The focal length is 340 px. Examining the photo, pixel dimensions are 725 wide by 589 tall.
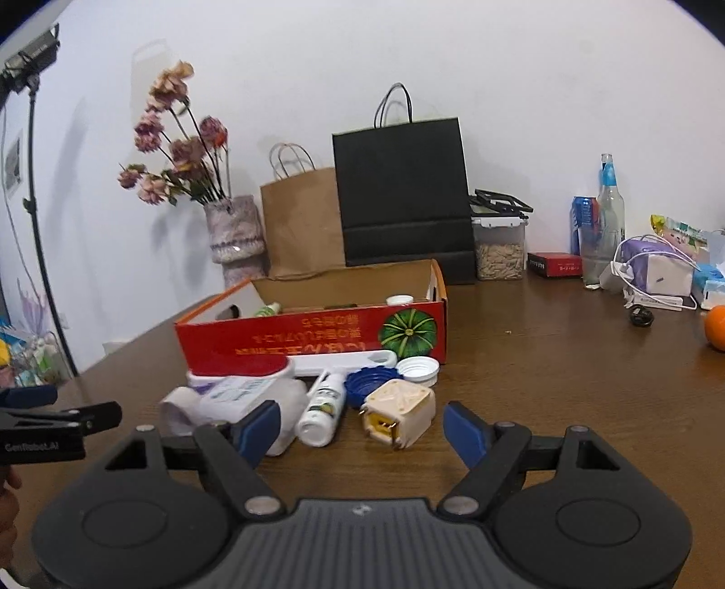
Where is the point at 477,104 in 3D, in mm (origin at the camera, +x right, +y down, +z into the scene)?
(245, -482, 585)

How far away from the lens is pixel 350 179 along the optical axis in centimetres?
61.8

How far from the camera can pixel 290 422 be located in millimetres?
249

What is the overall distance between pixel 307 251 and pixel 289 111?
0.357 metres

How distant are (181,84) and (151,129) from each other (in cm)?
14.7

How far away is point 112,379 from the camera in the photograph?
42.0 cm

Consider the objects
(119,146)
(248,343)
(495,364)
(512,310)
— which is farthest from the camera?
(119,146)

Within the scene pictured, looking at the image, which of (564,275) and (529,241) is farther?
(529,241)

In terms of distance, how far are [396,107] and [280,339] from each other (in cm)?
58.5

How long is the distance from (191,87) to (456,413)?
1.052m

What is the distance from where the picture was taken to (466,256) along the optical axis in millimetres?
613

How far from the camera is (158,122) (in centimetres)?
51.4

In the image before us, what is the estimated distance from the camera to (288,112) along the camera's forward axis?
0.677 m

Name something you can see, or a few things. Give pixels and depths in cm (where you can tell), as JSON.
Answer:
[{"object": "small white bottle", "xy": [324, 408], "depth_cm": 25.6}, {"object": "seed container", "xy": [499, 249], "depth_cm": 60.8}, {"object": "orange", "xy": [716, 329]}, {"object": "cream plug adapter", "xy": [399, 410], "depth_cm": 23.3}]

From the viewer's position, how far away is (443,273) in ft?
2.078

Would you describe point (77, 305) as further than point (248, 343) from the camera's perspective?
Yes

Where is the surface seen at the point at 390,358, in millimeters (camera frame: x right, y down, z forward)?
(26, 31, 332)

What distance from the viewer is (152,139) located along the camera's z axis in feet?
1.956
